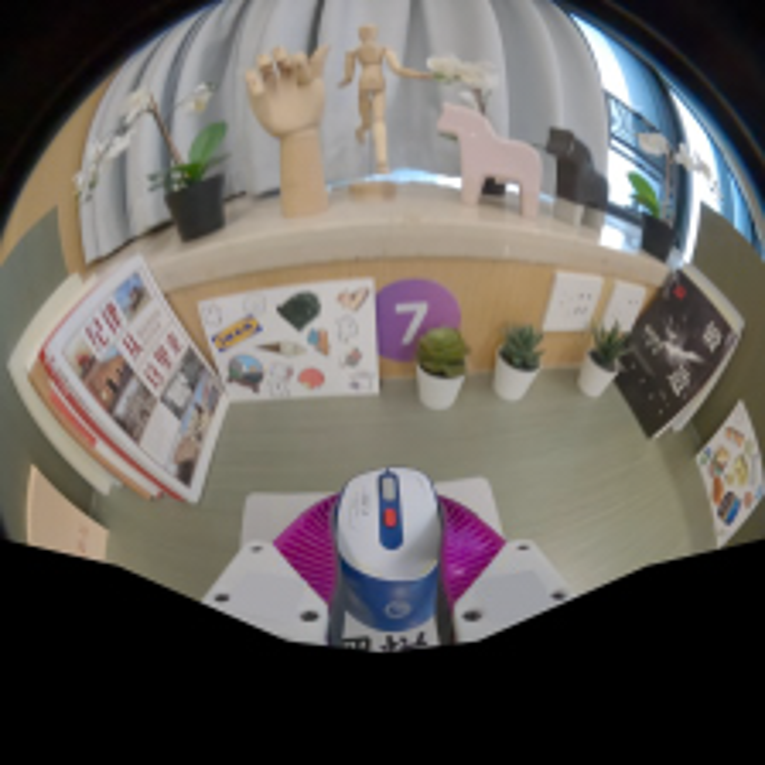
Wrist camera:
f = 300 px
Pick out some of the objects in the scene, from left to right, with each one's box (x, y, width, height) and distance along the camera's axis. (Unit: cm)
1. sticker sheet: [198, 280, 181, 123], 33.8 cm
2. purple round sign: [376, 280, 85, 82], 33.0 cm
3. small potted succulent: [417, 328, 51, 82], 31.6 cm
4. pink horse figurine: [437, 102, 106, 117], 27.1 cm
5. small potted succulent: [495, 324, 48, 76], 33.6 cm
6. white wall socket: [543, 273, 61, 58], 31.8 cm
7. black horse figurine: [546, 126, 62, 103], 27.2 cm
8. small potted succulent: [577, 321, 55, 75], 35.2 cm
9. white wall socket: [601, 280, 44, 51], 32.6 cm

